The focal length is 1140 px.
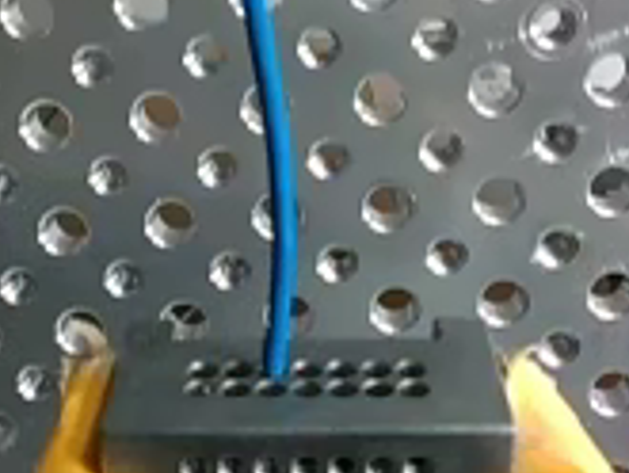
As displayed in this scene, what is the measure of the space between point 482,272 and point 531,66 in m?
0.039

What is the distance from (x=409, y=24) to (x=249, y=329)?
0.209 feet

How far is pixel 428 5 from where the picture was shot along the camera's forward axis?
0.196m

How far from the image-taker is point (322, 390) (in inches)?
4.89

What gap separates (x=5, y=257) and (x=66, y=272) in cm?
1.2

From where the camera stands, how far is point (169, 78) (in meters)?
0.201

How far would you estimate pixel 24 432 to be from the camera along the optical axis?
223mm

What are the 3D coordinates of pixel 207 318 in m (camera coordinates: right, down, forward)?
(-0.020, 0.016, 0.216)

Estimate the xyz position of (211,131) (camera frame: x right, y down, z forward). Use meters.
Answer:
(-0.018, -0.019, 0.204)

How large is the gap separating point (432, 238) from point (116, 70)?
6.4 centimetres

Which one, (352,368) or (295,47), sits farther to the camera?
(295,47)

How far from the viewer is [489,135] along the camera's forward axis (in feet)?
0.668

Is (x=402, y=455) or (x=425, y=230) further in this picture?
(x=425, y=230)

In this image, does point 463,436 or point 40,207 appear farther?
point 40,207

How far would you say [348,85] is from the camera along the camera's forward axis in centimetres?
20.1

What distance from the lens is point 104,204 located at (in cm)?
20.8

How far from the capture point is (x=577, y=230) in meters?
0.209

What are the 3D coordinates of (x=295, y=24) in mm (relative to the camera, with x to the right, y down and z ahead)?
(-3, -36, 198)

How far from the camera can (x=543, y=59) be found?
0.654ft

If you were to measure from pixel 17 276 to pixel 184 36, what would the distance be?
0.057m
